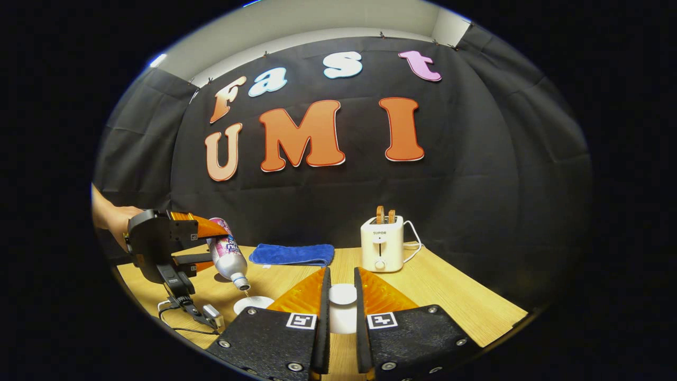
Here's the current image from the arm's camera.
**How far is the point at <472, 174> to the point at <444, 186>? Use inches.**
5.8

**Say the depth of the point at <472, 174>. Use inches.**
20.4

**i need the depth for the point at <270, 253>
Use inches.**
23.7

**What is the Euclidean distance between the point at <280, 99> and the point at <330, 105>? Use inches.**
10.0

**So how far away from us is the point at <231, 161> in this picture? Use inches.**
26.3

